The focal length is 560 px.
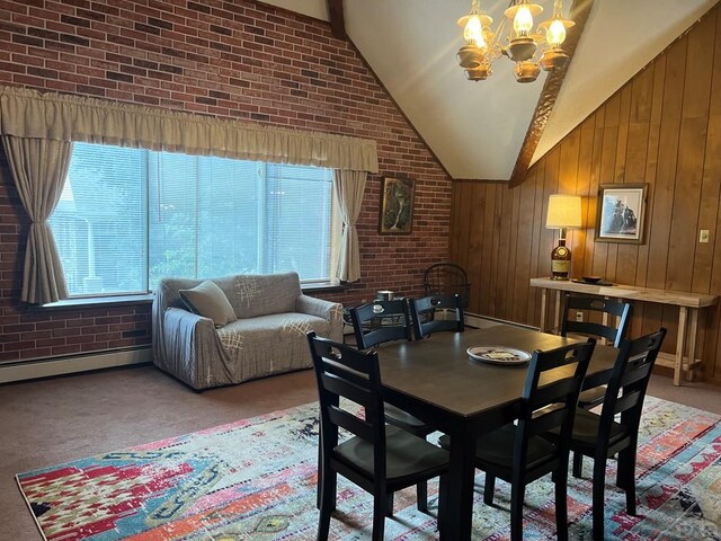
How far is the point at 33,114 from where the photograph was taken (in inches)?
151

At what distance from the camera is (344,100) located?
566 cm

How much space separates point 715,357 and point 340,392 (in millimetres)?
3992

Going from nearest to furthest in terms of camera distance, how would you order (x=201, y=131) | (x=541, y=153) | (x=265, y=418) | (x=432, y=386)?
(x=432, y=386) < (x=265, y=418) < (x=201, y=131) < (x=541, y=153)

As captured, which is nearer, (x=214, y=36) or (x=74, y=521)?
(x=74, y=521)

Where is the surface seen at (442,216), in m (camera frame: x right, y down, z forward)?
(0.98, -0.64, 6.74)

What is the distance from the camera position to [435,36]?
5035 mm

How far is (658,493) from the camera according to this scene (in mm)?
2803

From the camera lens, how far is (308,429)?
345 cm

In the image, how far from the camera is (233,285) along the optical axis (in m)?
4.75

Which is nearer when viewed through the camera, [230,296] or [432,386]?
[432,386]

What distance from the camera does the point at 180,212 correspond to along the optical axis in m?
4.83

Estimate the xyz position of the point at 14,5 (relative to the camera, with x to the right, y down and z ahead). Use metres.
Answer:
(-2.34, -1.79, 3.78)

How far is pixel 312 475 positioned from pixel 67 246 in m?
2.74

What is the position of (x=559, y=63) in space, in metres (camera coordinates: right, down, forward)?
(0.98, -1.02, 2.75)

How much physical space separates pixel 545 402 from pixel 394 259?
4.25 metres

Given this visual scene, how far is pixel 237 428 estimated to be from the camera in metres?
3.43

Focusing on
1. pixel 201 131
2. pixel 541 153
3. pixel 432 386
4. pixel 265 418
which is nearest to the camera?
pixel 432 386

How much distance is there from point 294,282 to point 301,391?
1.29m

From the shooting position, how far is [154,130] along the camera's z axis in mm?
4391

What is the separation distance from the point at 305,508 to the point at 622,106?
15.0 feet

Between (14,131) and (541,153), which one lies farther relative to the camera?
(541,153)

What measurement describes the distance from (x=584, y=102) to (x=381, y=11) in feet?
6.73
